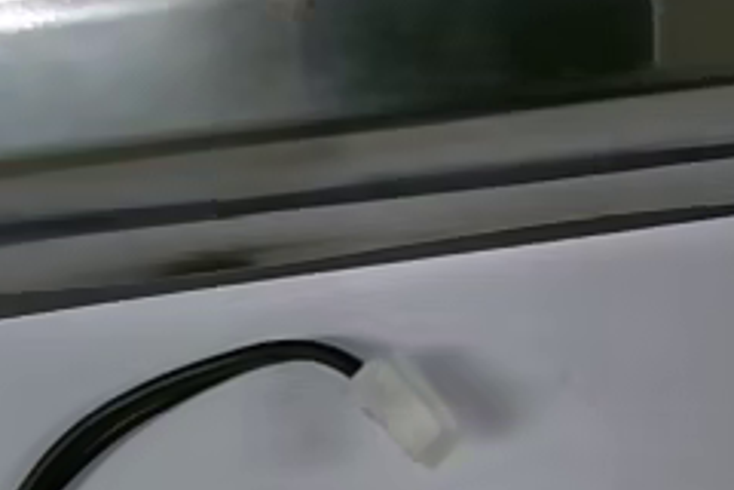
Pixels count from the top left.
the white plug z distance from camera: 10.5 cm.
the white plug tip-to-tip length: 1.0 cm.
